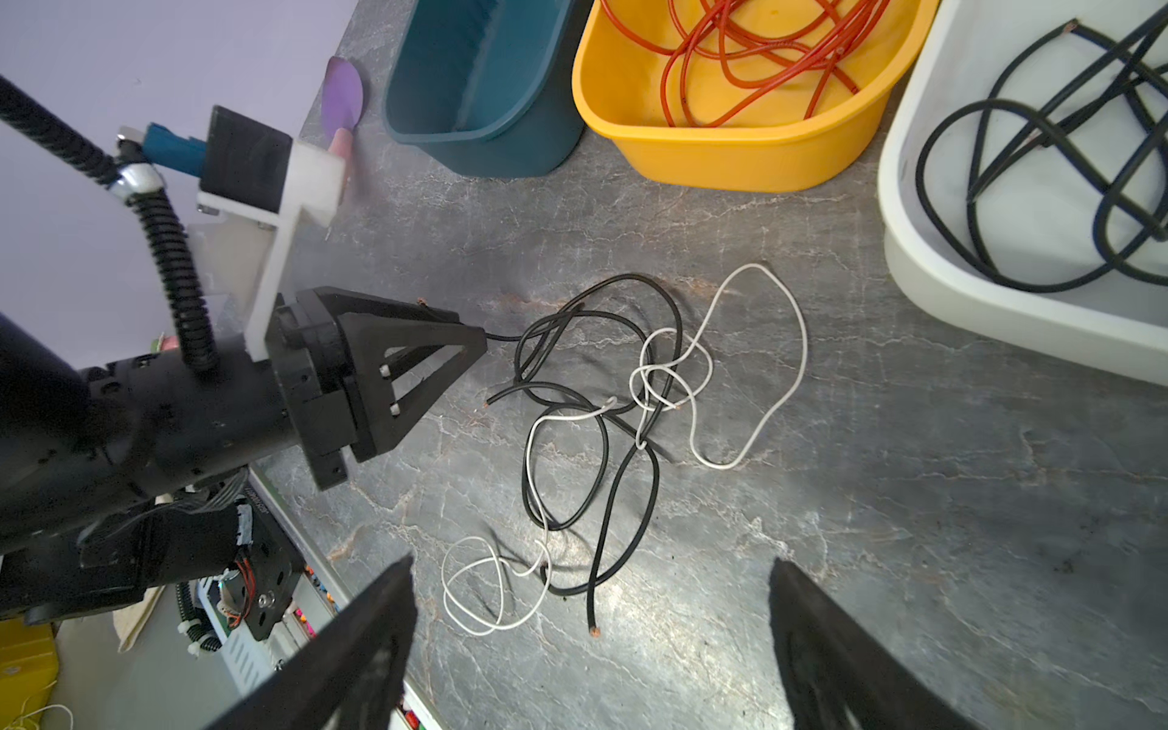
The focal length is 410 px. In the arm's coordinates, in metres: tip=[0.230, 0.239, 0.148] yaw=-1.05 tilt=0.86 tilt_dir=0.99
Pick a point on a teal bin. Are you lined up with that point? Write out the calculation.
Teal bin: at (480, 104)
Where the gripper would land if it went straight down: (708, 522)
Offset right in the image ≈ -0.171 m
Offset up in the image ≈ 0.319 m
Image right, in the arm's axes = (cos(yaw), sin(yaw)) = (cos(-1.05), sin(-1.05)) = (0.498, -0.867)
Image up, in the arm's axes = (-sin(yaw), cos(yaw)) = (0.867, 0.498)
Move = offset right · image right + offset up · image up = -0.171 · (0.498, -0.867) + 0.319 · (0.867, 0.498) = (0.191, 0.307) m
Goal = tip + move = (0.230, 0.239) + (0.191, 0.307) = (0.421, 0.546) m
Length of the move = √(0.191² + 0.307²) = 0.362 m
Lined up (within 0.02 m)? 0.362 ≥ 0.02, so no
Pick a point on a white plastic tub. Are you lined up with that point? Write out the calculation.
White plastic tub: at (1040, 206)
Where the gripper would land if it went straight down: (708, 522)
Offset right in the image ≈ 0.152 m
Offset up in the image ≈ 0.125 m
Image right, in the arm's axes = (cos(yaw), sin(yaw)) = (cos(-1.05), sin(-1.05)) = (0.498, -0.867)
Image up, in the arm's axes = (-sin(yaw), cos(yaw)) = (0.867, 0.498)
Move = offset right · image right + offset up · image up = 0.152 · (0.498, -0.867) + 0.125 · (0.867, 0.498) = (0.184, -0.070) m
Goal = tip + move = (0.230, 0.239) + (0.184, -0.070) = (0.414, 0.169) m
Length of the move = √(0.184² + (-0.070)²) = 0.197 m
Lined up (within 0.02 m)? 0.197 ≥ 0.02, so no
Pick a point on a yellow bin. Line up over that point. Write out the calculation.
Yellow bin: at (772, 150)
Where the gripper would land if it went straight down: (708, 522)
Offset right in the image ≈ 0.052 m
Offset up in the image ≈ 0.153 m
Image right, in the arm's axes = (cos(yaw), sin(yaw)) = (cos(-1.05), sin(-1.05)) = (0.498, -0.867)
Image up, in the arm's axes = (-sin(yaw), cos(yaw)) = (0.867, 0.498)
Move = offset right · image right + offset up · image up = 0.052 · (0.498, -0.867) + 0.153 · (0.867, 0.498) = (0.159, 0.031) m
Goal = tip + move = (0.230, 0.239) + (0.159, 0.031) = (0.389, 0.270) m
Length of the move = √(0.159² + 0.031²) = 0.162 m
Lined up already (within 0.02 m)? 0.162 ≥ 0.02, so no
